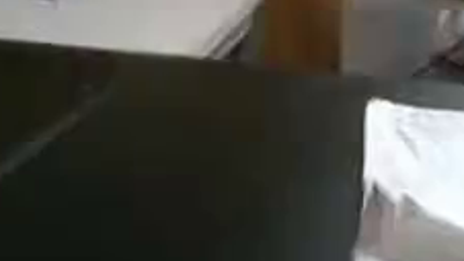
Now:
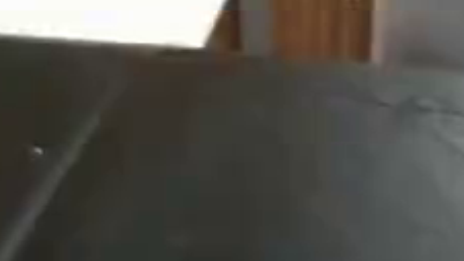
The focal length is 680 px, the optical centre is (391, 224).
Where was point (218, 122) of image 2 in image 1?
[203, 86]
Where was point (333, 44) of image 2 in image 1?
hidden
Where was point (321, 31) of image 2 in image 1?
hidden
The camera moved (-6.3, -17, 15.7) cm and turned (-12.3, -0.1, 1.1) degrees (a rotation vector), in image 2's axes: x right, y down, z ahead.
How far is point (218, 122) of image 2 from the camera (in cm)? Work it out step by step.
Match in image 1: (203, 86)
Lens distortion: small
Corrected for the turn = (203, 86) rotated by (12.3, 0.1, -1.1) degrees = (187, -71)
Shift in y = -71 - 122 = -193 px
Pixels from centre = -71 - 224 = -295 px
Depth = (focal length * move down - pixels from centre * move ahead) / shift = (680 * (-17) - (-295) * 15.7) / (-193) = (-11560 - (-4631.5)) / (-193) = -6928.5 / (-193) = 35.9 cm
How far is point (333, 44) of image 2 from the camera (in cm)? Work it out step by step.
Match in image 1: hidden, so can't triangulate
Depth ~ 94.4 cm
